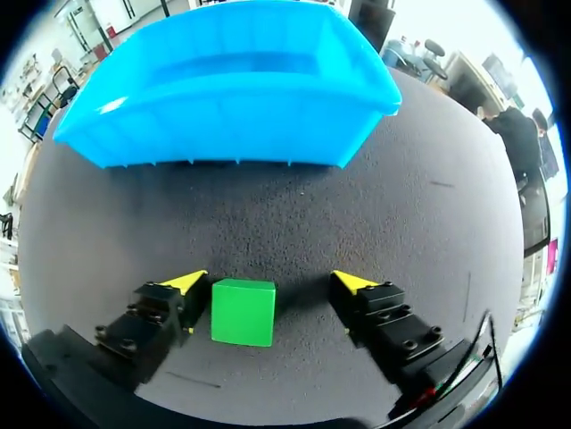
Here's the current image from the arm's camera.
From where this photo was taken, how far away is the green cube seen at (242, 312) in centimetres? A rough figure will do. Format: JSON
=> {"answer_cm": 8}
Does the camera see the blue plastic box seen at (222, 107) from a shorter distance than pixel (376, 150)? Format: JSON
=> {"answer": true}
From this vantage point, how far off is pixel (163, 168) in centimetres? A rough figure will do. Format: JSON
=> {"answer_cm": 13}
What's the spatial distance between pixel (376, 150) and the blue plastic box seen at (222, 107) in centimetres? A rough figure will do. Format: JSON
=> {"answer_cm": 12}
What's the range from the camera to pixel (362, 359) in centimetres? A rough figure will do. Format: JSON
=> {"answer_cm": 9}
